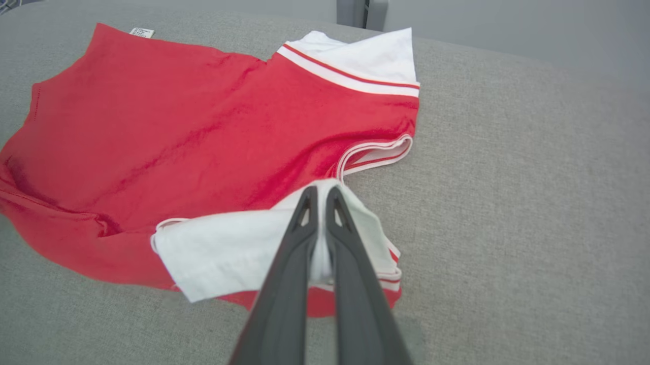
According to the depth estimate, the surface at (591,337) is 17.0 cm from the camera.
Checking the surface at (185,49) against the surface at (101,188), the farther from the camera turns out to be the surface at (185,49).
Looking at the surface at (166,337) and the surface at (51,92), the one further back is the surface at (51,92).
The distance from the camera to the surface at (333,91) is 24.4 cm.
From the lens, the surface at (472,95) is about 25.2 cm away.
